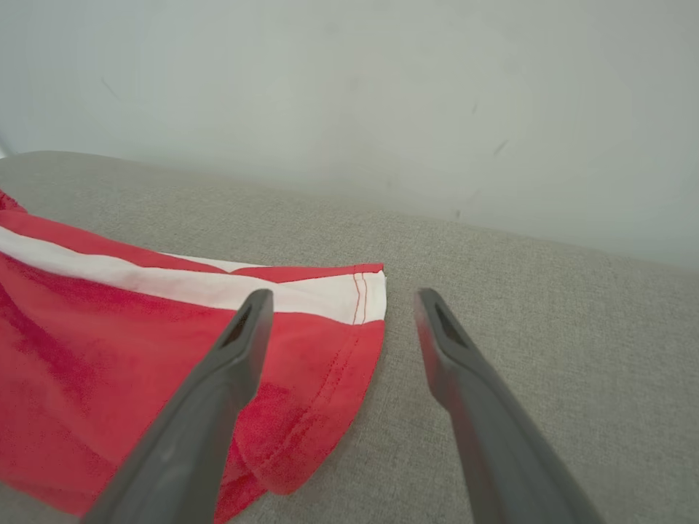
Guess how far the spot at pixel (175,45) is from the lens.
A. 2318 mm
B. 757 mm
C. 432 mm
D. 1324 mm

C.

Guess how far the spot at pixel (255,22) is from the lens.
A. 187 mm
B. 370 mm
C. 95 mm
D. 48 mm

B.

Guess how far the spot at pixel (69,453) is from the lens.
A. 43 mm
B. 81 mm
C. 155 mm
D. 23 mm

C.

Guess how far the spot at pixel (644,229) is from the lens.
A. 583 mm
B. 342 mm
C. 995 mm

B.

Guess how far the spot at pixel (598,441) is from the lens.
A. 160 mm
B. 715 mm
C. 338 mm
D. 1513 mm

A.

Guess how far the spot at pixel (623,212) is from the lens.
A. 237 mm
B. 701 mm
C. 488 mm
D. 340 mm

D.

